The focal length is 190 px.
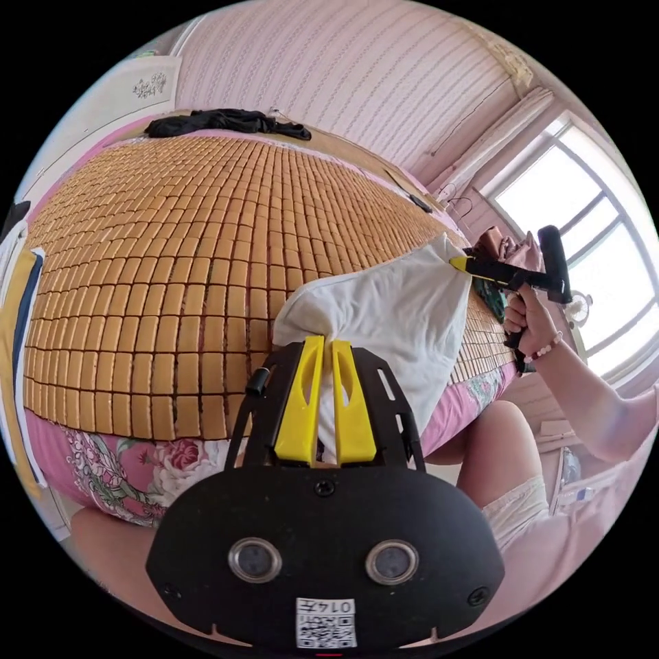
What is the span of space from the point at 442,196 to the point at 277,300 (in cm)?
212.4

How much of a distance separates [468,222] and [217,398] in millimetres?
2241

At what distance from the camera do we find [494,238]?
530 mm

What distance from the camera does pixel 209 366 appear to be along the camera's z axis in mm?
154

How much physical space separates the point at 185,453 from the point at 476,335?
2.040 feet

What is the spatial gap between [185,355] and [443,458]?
1.980 ft

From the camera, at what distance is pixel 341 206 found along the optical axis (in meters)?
0.397

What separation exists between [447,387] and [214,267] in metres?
0.390

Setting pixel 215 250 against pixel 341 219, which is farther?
pixel 341 219

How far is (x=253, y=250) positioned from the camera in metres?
0.227

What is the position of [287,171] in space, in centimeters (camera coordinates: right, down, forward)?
(-11.3, -42.6, 38.4)

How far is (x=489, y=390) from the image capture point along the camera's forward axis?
1.274 ft

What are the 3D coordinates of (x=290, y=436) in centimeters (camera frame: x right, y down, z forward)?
(-1.5, 3.7, 6.5)

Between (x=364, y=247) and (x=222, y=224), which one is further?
(x=364, y=247)

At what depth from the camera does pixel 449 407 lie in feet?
0.925

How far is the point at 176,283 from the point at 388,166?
160.2 centimetres

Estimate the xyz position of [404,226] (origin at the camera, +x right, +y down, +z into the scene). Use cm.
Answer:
(22.9, -34.7, 52.7)

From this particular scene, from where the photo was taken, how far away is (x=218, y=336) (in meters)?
0.168

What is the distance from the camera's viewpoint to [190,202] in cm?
21.4

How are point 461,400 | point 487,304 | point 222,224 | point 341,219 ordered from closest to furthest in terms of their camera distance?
point 222,224 → point 461,400 → point 341,219 → point 487,304

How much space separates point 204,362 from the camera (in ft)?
0.500

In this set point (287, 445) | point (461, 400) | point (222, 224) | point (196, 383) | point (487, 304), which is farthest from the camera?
point (487, 304)

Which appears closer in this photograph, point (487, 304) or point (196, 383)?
point (196, 383)
